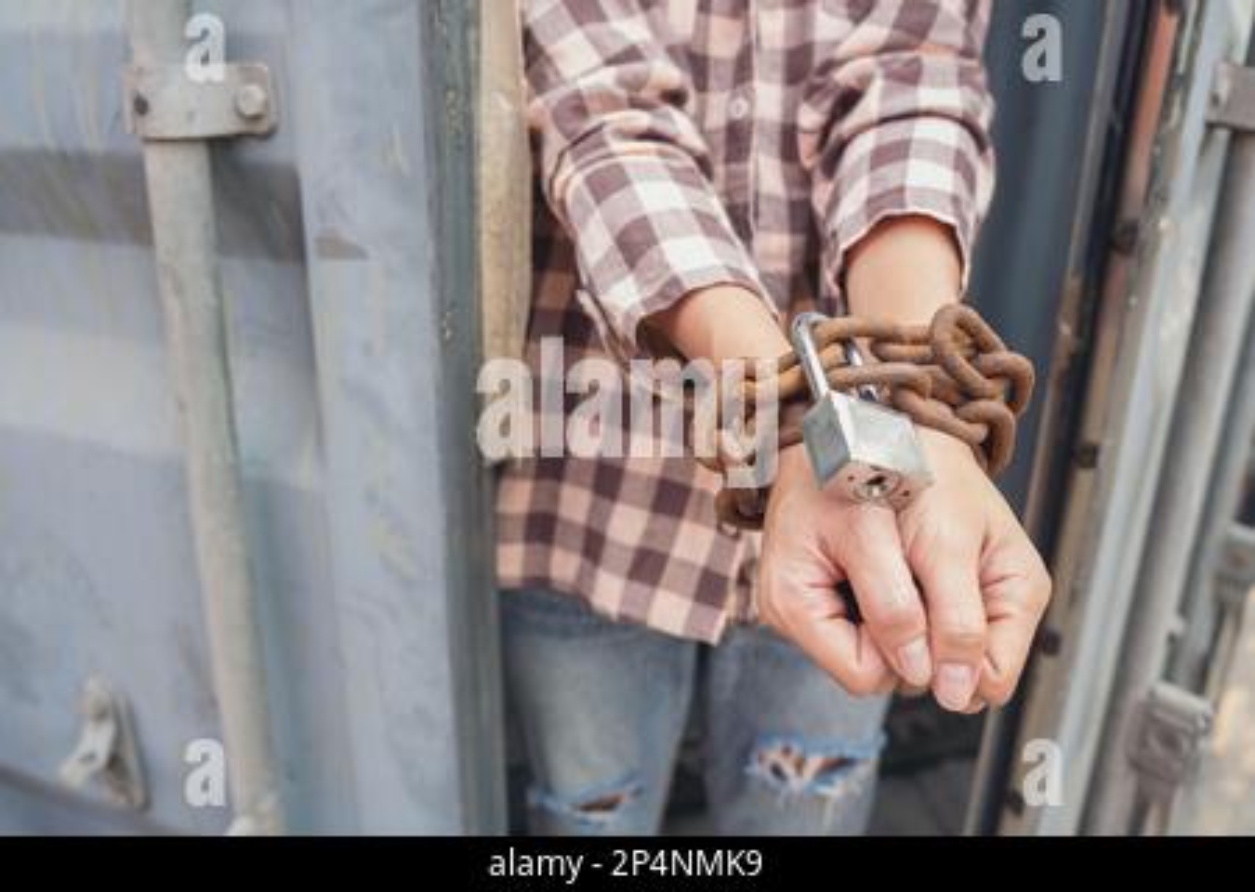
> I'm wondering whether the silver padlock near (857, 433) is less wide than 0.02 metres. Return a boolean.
False
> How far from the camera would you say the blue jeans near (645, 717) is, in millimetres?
~1190 millimetres.
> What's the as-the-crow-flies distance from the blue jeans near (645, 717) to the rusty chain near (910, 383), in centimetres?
~54.3 centimetres.
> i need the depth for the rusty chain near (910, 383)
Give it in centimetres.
~71.5 centimetres.
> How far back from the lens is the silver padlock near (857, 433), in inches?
~26.5 inches.
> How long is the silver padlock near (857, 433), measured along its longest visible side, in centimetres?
~9.4 centimetres.
